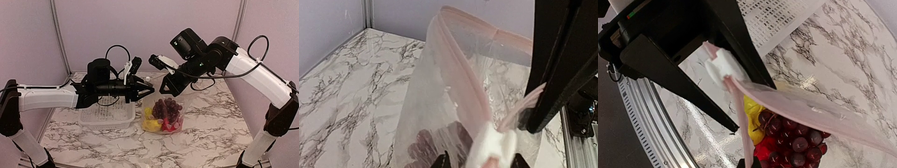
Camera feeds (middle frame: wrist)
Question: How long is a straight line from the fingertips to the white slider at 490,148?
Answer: roughly 1.6 centimeters

